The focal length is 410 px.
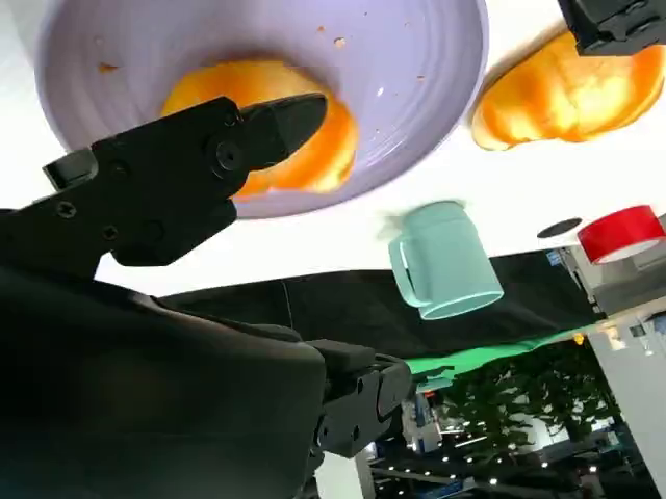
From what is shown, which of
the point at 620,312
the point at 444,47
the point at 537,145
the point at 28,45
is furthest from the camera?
the point at 620,312

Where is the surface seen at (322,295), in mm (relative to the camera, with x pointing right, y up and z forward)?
(-23, -87, 830)

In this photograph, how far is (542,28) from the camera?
212 mm

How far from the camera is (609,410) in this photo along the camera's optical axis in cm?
382.0

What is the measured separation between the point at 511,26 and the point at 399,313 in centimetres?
68.8

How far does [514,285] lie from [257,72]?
34.68 inches

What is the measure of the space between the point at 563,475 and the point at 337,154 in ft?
17.03

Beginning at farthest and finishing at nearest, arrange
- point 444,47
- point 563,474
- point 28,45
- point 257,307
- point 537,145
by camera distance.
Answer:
point 563,474 > point 257,307 > point 537,145 > point 444,47 > point 28,45

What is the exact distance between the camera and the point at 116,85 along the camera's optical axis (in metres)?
0.18

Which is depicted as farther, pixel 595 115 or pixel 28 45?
pixel 595 115

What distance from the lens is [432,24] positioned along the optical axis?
0.18 m

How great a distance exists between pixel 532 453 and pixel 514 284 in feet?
14.00

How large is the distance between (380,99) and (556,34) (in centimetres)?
10.0

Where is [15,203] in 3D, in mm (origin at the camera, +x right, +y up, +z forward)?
(-198, 31, 251)

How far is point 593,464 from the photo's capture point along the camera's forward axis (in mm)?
4072

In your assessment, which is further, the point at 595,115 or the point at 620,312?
the point at 620,312

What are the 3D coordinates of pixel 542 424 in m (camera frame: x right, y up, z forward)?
(2.083, -1.715, 4.029)

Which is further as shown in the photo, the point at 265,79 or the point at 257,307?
the point at 257,307

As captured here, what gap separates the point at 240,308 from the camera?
805mm

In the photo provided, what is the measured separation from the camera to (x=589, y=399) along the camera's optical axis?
3.84 metres

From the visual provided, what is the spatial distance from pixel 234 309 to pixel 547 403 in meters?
4.10

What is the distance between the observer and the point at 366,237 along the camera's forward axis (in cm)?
42.6

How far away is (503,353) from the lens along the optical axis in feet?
3.20
